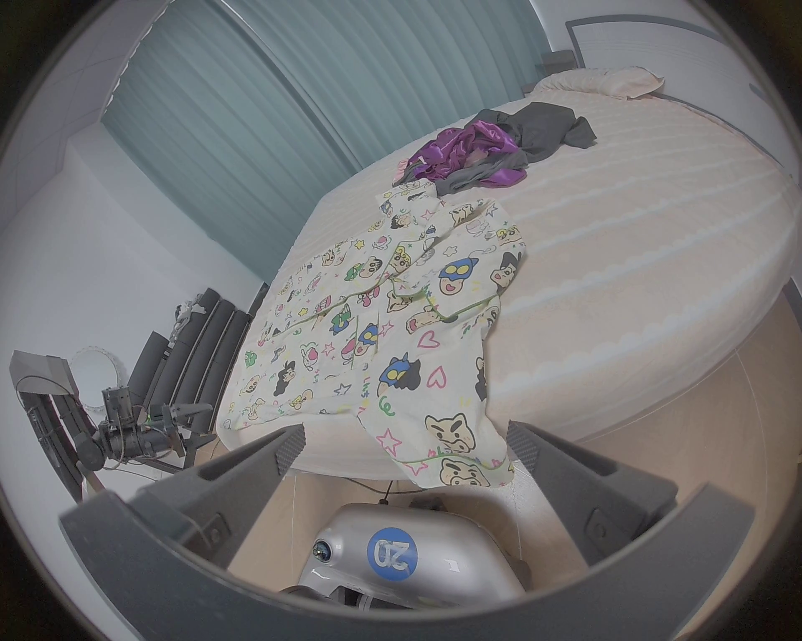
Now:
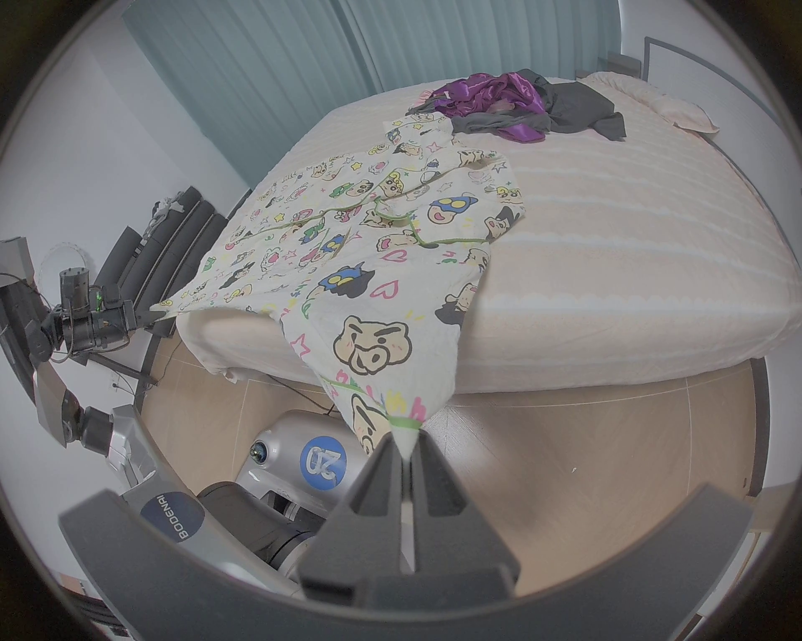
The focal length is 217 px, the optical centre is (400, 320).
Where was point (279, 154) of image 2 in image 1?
[284, 246]
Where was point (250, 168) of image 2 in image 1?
[259, 263]
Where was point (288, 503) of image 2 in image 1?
[360, 596]
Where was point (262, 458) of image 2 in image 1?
[326, 557]
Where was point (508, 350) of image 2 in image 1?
[561, 415]
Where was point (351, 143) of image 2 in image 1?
[349, 229]
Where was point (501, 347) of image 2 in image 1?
[554, 415]
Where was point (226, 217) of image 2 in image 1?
[247, 312]
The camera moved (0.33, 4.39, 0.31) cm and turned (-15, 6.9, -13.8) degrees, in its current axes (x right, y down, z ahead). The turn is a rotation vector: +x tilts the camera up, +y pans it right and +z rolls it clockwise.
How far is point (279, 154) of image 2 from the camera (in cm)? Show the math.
Same point in image 1: (284, 246)
Lens distortion: too large to triangulate
Depth ≈ 156.0 cm
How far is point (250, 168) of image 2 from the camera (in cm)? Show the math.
Same point in image 1: (259, 263)
Lens distortion: too large to triangulate
Depth ≈ 165.1 cm
